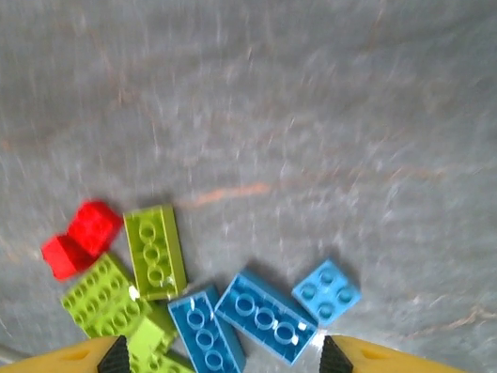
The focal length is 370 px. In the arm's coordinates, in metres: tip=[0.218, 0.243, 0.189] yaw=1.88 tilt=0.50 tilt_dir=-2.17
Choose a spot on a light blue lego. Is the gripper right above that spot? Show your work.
Light blue lego: at (326, 292)
Going straight down, the gripper lands at: (302, 249)
Offset right in the image ~ 0.017 m
Offset up in the image ~ -0.024 m
Image right, in the arm's axes = (cos(yaw), sin(yaw)) = (cos(1.88), sin(1.88)) = (-0.304, 0.953)
Image up, in the arm's axes = (-sin(yaw), cos(yaw)) = (-0.953, -0.304)
Move = offset right * image right + offset up * image up = 0.017 * (-0.304, 0.953) + (-0.024) * (-0.953, -0.304) = (0.018, 0.023) m
New position = tip + move = (0.218, 0.243) + (0.018, 0.023) = (0.236, 0.266) m
Distance to move = sqrt(0.018**2 + 0.023**2) = 0.029 m
Lined up (within 0.02 m)? 0.029 >= 0.02, so no
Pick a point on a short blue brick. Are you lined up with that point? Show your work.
Short blue brick: at (213, 348)
Going straight down, the gripper lands at: (302, 249)
Offset right in the image ~ -0.060 m
Offset up in the image ~ -0.072 m
Image right, in the arm's axes = (cos(yaw), sin(yaw)) = (cos(1.88), sin(1.88)) = (-0.304, 0.953)
Image up, in the arm's axes = (-sin(yaw), cos(yaw)) = (-0.953, -0.304)
Move = offset right * image right + offset up * image up = -0.060 * (-0.304, 0.953) + (-0.072) * (-0.953, -0.304) = (0.087, -0.035) m
New position = tip + move = (0.218, 0.243) + (0.087, -0.035) = (0.305, 0.208) m
Distance to move = sqrt(0.087**2 + (-0.035)**2) = 0.094 m
Lined up (within 0.02 m)? 0.094 >= 0.02, so no
